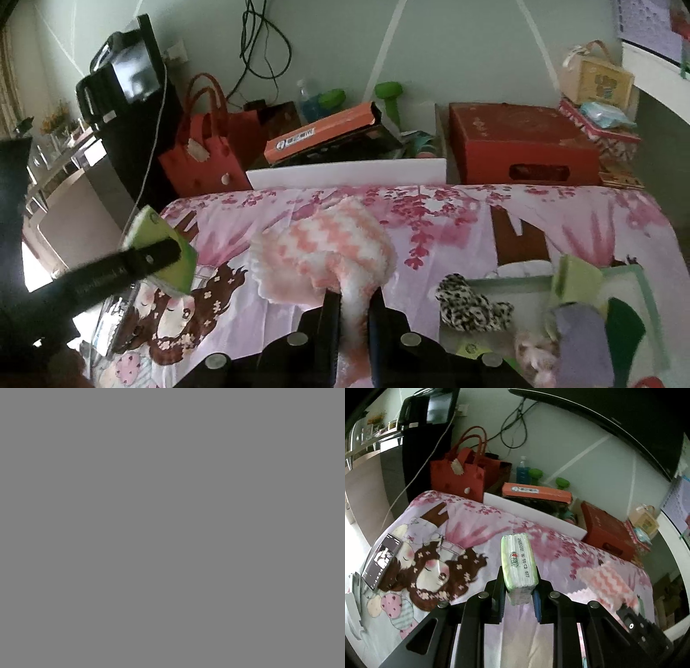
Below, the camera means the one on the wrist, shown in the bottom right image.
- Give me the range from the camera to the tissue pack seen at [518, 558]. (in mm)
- Depth: 96 millimetres.
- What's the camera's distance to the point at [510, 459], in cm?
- Somewhere near 63.0 centimetres.
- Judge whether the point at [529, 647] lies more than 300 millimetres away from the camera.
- No.
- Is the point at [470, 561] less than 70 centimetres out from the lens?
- Yes.
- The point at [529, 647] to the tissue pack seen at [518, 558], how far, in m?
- I get 0.221 metres.
